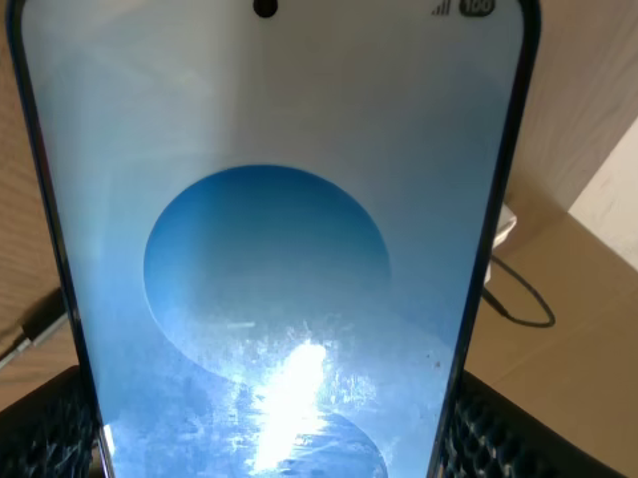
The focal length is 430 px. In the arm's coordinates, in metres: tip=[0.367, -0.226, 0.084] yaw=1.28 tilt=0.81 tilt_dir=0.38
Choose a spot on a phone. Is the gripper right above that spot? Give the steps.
Phone: pixel (274, 137)
Where the gripper would land: (268, 392)
Error right in the picture ~ 0.017 m
Error up in the picture ~ 0.048 m
Picture right, in the arm's axes = (cos(yaw), sin(yaw)) = (cos(1.28), sin(1.28)) = (0.287, 0.958)
Picture up, in the arm's axes = (-sin(yaw), cos(yaw)) = (-0.958, 0.287)
Move = error right * picture right + error up * picture up = 0.017 * (0.287, 0.958) + 0.048 * (-0.958, 0.287) = (-0.041, 0.030) m
Goal = tip + move = (0.367, -0.226) + (-0.041, 0.030) = (0.326, -0.196) m
Distance to move = sqrt((-0.041)**2 + 0.030**2) = 0.051 m
Lined up (within 0.02 m)? 0.051 >= 0.02, so no
